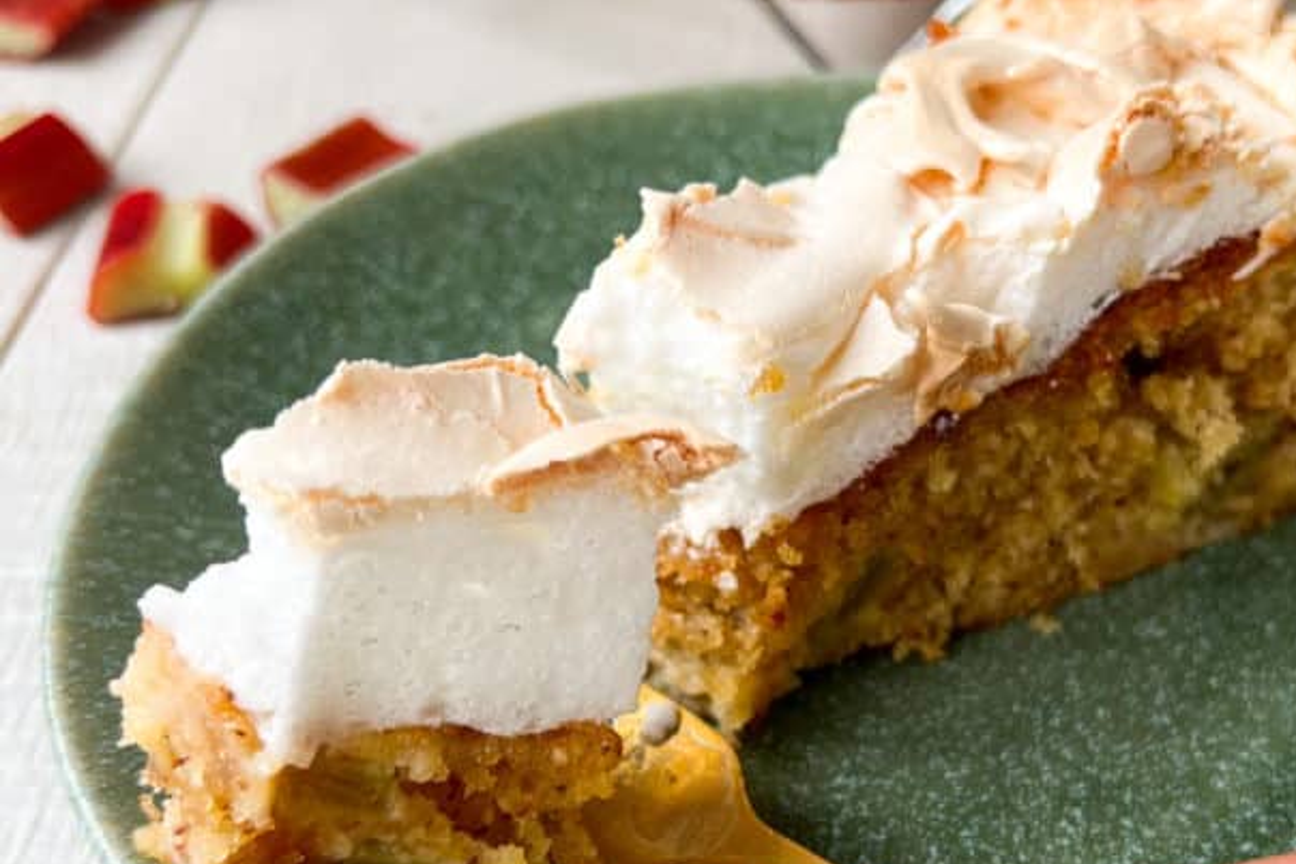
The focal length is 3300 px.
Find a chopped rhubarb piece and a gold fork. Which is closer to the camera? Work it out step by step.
Chopped rhubarb piece: pixel (162, 254), depth ~ 40.9 cm
Gold fork: pixel (737, 843), depth ~ 31.4 cm
Depths: 31.4 < 40.9
Answer: gold fork
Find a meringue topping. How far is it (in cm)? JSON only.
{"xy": [994, 211], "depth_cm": 33.6}
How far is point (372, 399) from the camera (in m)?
0.295
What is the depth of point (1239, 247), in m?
0.350
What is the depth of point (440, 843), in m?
0.303
